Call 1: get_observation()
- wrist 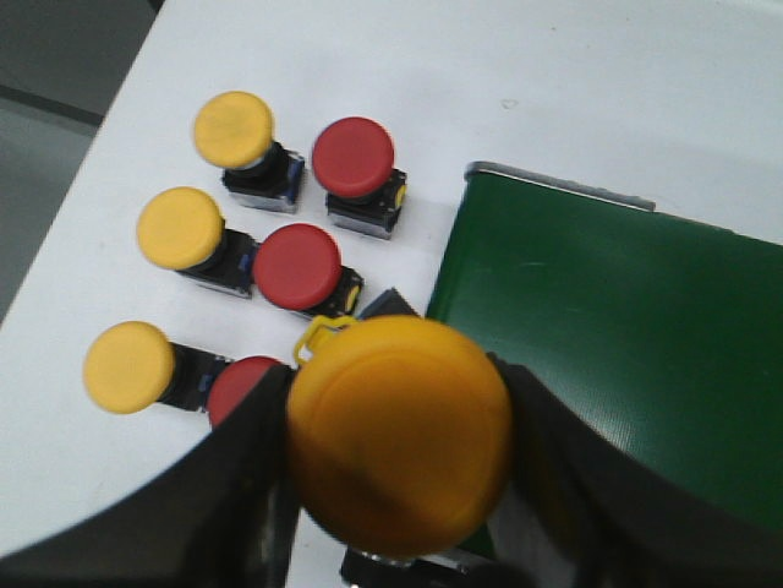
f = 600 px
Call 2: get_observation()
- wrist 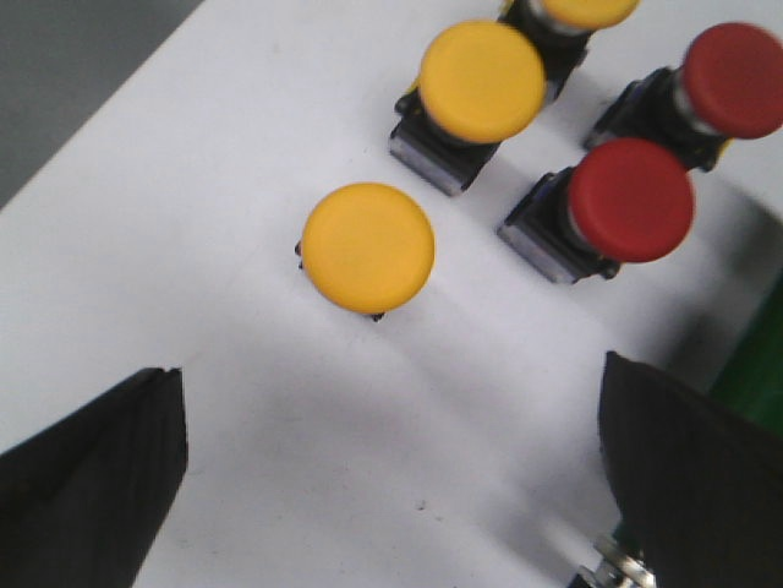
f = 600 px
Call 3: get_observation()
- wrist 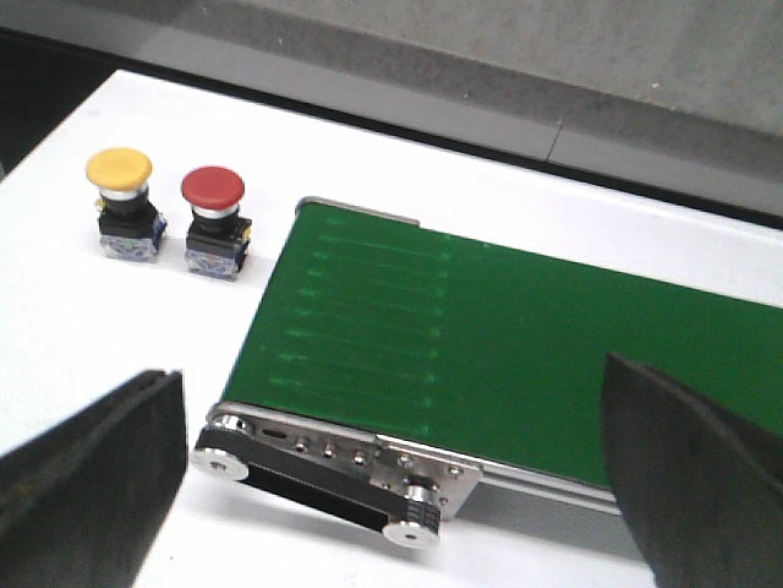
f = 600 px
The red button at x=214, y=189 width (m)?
roughly 0.037 m
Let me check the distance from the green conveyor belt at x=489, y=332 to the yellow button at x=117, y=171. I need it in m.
roughly 0.248 m
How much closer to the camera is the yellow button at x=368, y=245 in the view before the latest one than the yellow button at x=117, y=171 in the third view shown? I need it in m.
0.203 m
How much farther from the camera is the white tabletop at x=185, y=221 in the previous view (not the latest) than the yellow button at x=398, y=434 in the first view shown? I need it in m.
0.142 m
